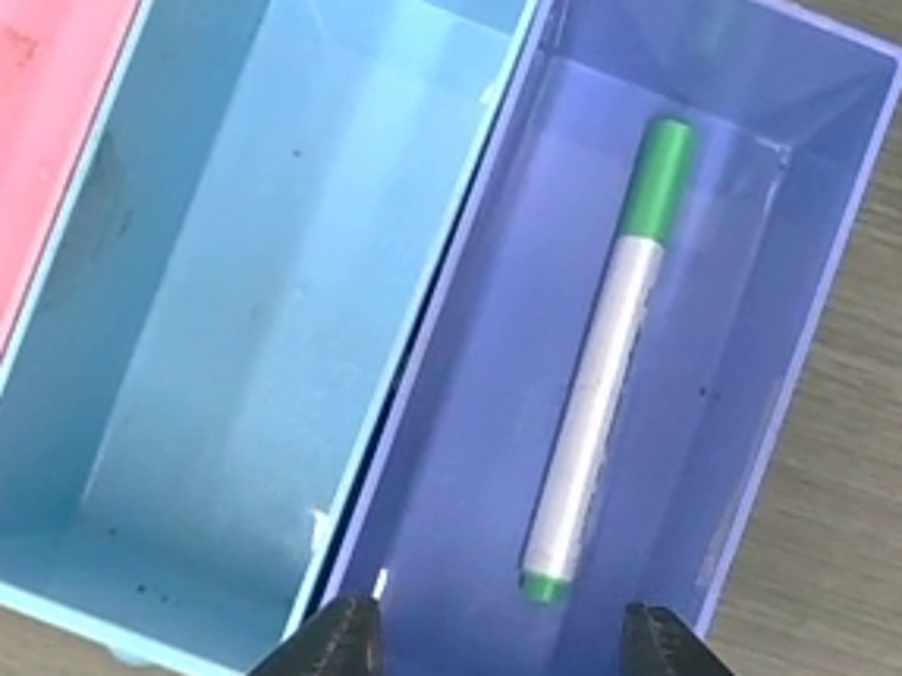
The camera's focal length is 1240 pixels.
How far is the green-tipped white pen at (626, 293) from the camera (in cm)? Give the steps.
Physical size ≈ 12.2 cm
Edges: (539, 602), (675, 121)
Size in pixels = √((675 - 539)² + (602 - 121)²) = 500 px
Distance from the camera = focal length × physical size / size in pixels = 1240 × 12.2 / 500 = 30.3 cm
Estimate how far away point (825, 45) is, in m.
0.252
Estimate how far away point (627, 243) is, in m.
0.302
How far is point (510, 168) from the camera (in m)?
0.311
